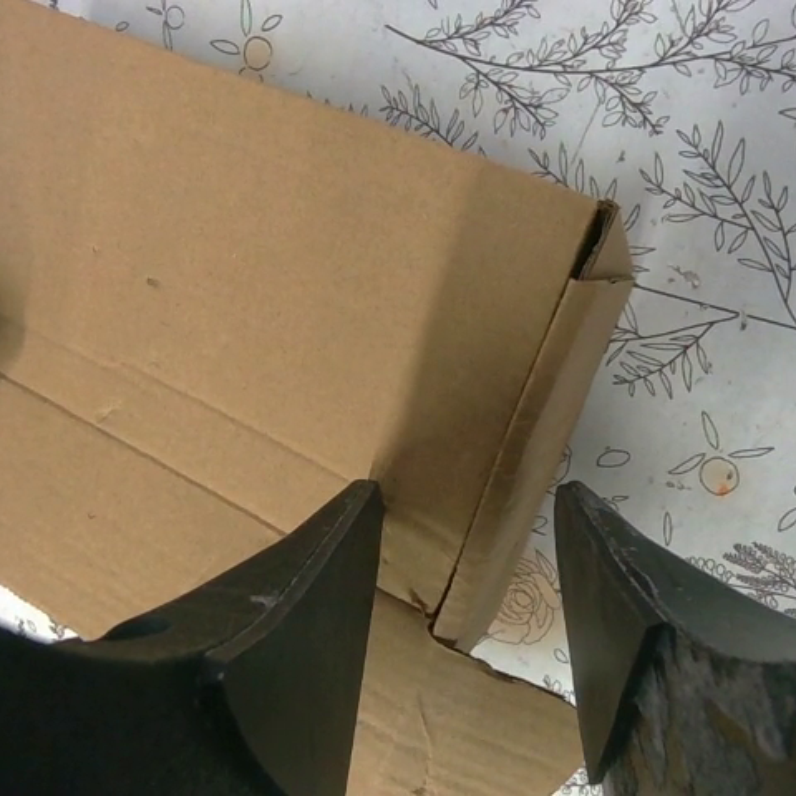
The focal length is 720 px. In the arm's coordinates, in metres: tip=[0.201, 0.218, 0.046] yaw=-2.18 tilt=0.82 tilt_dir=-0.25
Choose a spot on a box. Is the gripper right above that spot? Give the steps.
Box: pixel (286, 305)
Spot straight below the gripper: (467, 494)
Gap right in the picture ~ -0.038 m
Gap up in the picture ~ 0.039 m
Picture right, in the arm's axes = (cos(yaw), sin(yaw)) = (cos(-2.18), sin(-2.18)) = (-0.572, -0.820)
Picture up, in the arm's axes = (-sin(yaw), cos(yaw)) = (0.820, -0.572)
Move = gap right * picture right + gap up * picture up = -0.038 * (-0.572, -0.820) + 0.039 * (0.820, -0.572) = (0.054, 0.009) m
Target = tip + move = (0.201, 0.218) + (0.054, 0.009) = (0.255, 0.227) m
Length of the move = sqrt(0.054**2 + 0.009**2) = 0.055 m
Lined up (within 0.02 m)? 0.055 >= 0.02, so no
